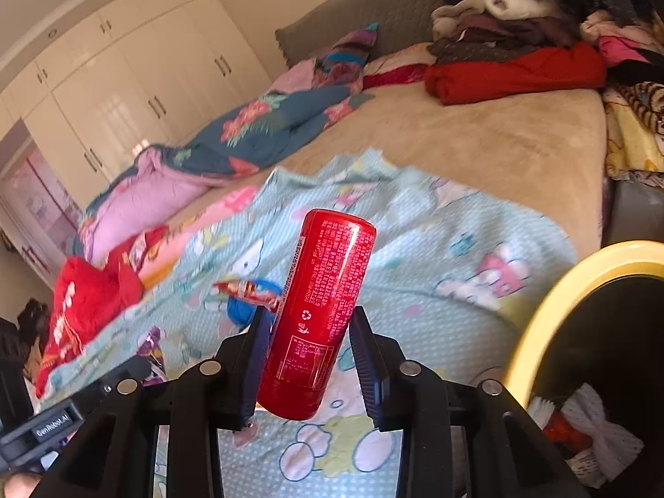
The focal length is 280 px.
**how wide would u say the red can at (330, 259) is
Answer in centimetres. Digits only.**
2.9

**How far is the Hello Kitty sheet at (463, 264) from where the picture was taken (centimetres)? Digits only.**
22.6

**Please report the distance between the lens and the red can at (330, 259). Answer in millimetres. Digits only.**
110

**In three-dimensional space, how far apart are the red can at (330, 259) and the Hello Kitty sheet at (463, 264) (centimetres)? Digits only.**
17.5

